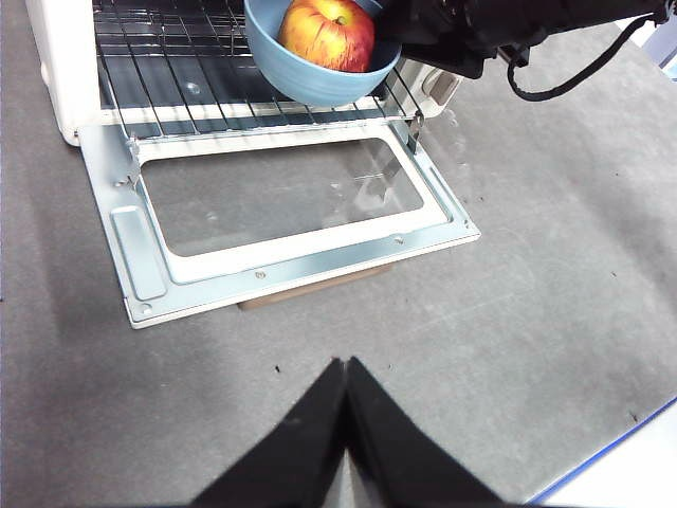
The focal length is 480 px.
the bowl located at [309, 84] horizontal side vs hand - Left
lateral correction for the apple - Left by 1.2 cm
hand-cam up/down offset from the gripper axis to the apple - Up by 9.9 cm
the bowl distance along gripper axis - 25.9 cm
